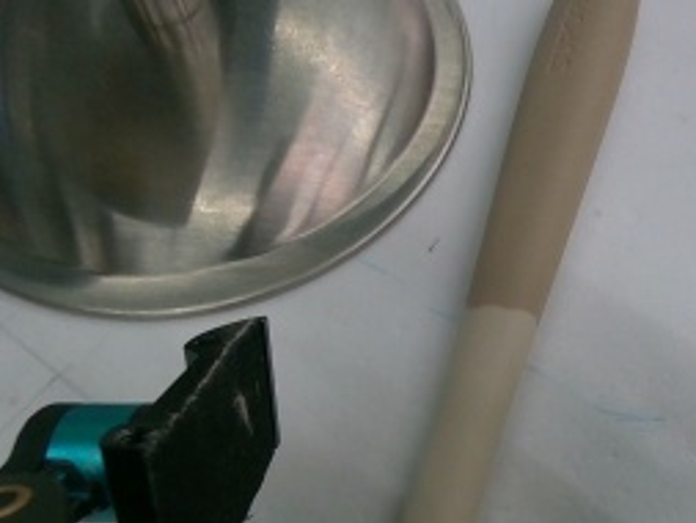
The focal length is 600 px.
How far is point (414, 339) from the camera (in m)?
0.129
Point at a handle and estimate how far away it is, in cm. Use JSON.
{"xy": [493, 361], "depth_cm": 11.5}
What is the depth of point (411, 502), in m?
0.112
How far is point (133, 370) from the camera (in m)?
0.125
